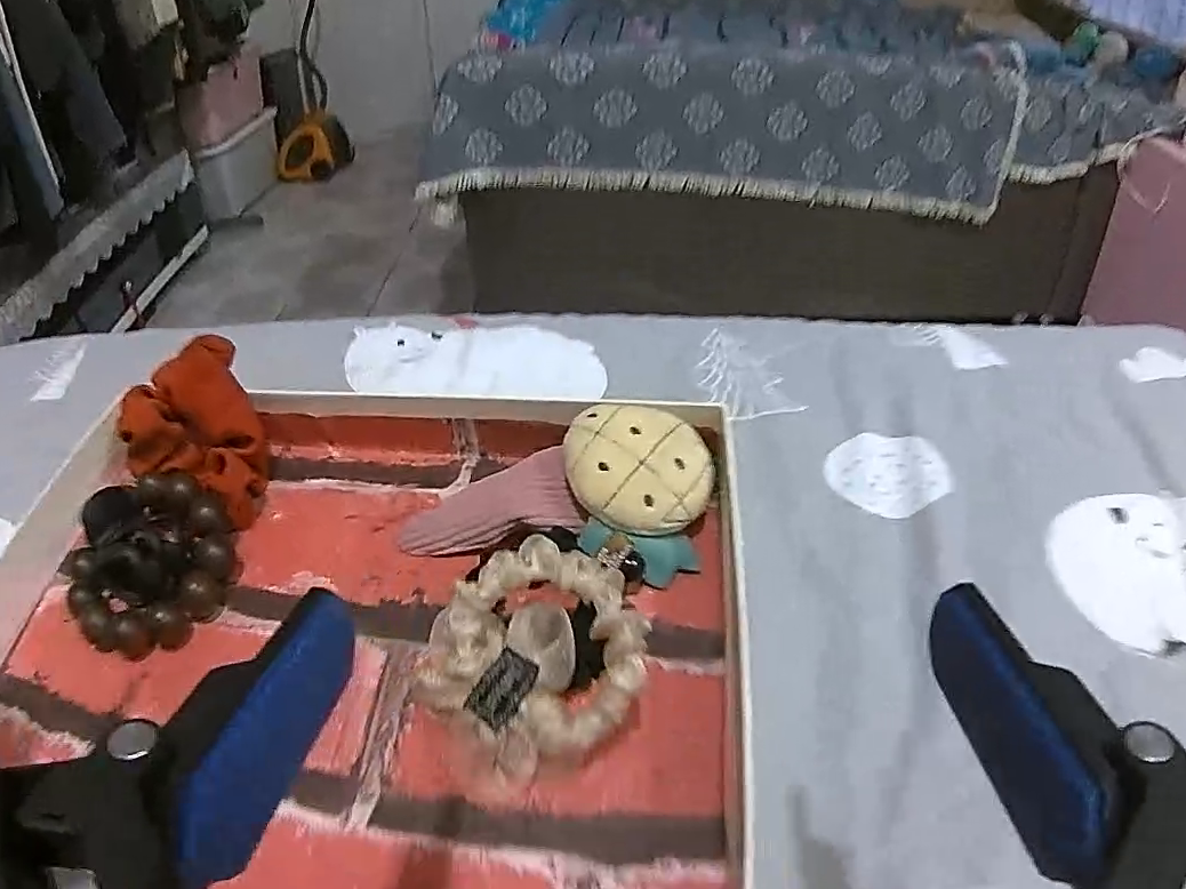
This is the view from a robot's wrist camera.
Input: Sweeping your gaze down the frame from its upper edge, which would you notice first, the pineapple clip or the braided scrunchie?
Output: the pineapple clip
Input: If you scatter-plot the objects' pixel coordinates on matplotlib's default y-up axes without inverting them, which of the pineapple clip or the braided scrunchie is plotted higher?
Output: the braided scrunchie
